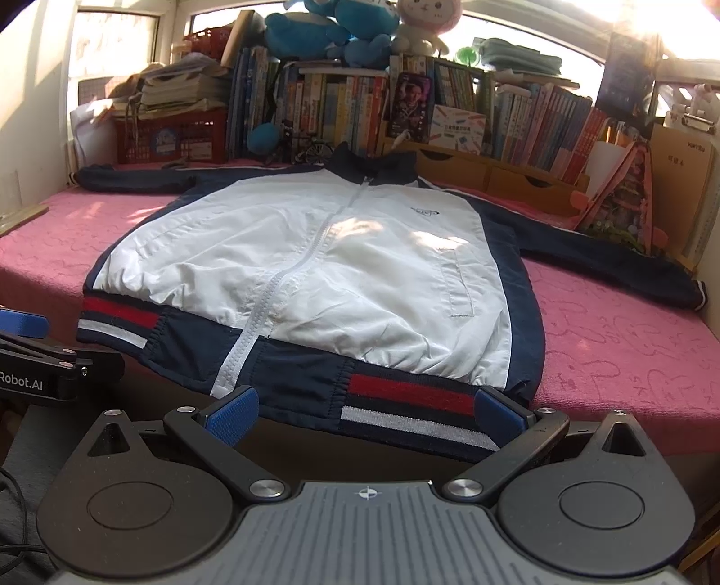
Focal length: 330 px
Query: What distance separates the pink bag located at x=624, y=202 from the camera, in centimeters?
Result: Looks like 48 cm.
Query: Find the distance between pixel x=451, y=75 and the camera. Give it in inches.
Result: Roughly 24 in from the viewpoint.
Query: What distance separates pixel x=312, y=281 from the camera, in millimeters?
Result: It's about 256 mm away.
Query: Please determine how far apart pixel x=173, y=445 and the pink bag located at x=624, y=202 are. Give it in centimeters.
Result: 71 cm or so.
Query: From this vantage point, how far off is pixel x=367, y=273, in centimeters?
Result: Looks like 30 cm.
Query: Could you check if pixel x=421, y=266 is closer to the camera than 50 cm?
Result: yep
